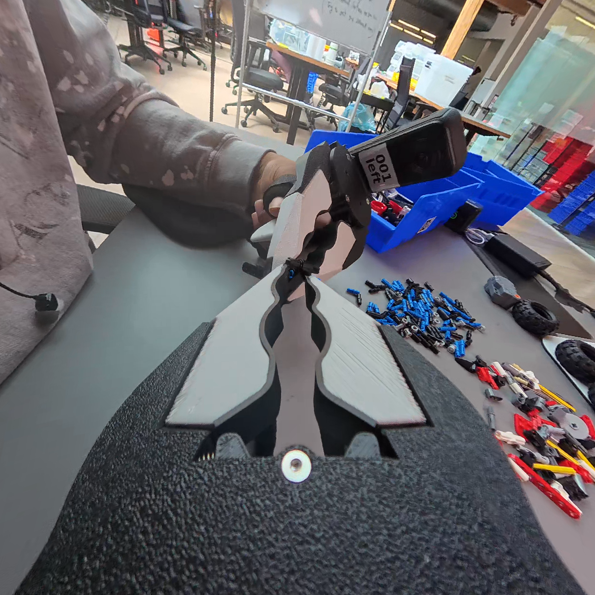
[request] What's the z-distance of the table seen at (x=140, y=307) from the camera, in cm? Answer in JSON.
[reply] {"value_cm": 23.0}
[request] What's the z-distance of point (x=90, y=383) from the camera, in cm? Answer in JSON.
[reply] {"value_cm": 17.9}
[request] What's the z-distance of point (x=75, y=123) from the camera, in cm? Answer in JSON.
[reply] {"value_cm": 26.5}
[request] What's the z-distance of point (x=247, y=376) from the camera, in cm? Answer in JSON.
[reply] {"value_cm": 7.5}
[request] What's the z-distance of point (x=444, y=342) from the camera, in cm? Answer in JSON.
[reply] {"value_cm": 29.8}
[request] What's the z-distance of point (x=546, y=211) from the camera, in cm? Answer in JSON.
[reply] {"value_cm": 390.1}
